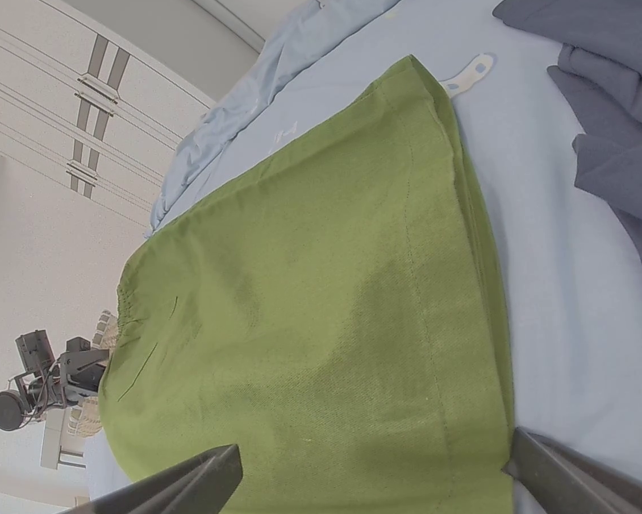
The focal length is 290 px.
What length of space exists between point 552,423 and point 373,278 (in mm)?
74

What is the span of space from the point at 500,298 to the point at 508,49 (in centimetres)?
16.0

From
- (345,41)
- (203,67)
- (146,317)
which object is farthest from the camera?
(203,67)

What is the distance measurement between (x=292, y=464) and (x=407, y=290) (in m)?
0.079

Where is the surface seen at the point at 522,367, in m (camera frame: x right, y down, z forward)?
(0.058, 0.031, 0.069)

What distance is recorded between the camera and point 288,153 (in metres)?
0.196

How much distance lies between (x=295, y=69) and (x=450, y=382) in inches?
22.11

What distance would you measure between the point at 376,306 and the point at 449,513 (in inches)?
2.82

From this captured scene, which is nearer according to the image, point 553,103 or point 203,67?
point 553,103

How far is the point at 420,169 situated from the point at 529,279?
2.52 inches

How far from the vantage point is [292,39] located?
0.495 m

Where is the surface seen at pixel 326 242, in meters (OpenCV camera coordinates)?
(0.003, -0.007, 0.146)

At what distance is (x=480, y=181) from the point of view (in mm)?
112

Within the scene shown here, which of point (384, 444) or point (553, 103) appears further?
point (553, 103)

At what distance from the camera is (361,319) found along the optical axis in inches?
3.97

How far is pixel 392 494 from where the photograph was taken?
0.233 ft

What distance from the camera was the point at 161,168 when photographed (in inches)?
66.40

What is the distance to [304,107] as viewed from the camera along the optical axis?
351 millimetres

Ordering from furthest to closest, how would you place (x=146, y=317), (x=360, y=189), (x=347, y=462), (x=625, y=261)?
(x=146, y=317), (x=360, y=189), (x=347, y=462), (x=625, y=261)

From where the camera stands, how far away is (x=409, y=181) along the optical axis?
0.120m

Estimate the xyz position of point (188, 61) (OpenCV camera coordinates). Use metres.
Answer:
(-0.608, -0.882, 1.182)

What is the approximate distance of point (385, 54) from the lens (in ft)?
0.863
